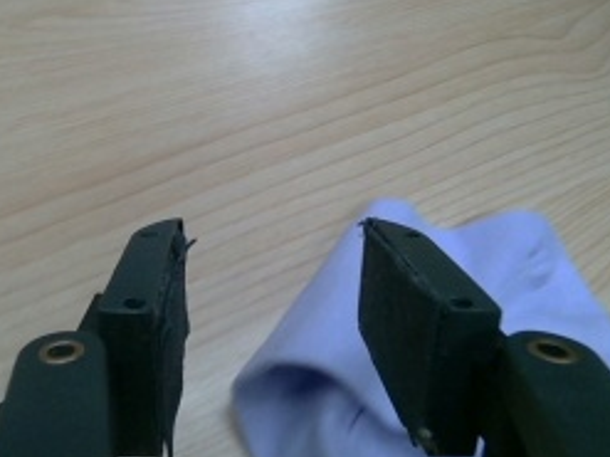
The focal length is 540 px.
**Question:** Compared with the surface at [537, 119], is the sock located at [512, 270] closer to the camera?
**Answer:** yes

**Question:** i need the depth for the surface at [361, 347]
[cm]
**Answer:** 15.1

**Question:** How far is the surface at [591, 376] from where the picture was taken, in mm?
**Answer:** 69

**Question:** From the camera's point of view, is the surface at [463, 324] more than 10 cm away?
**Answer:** no

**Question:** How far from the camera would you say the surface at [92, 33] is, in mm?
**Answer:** 237

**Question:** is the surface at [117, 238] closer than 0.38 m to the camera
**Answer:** yes

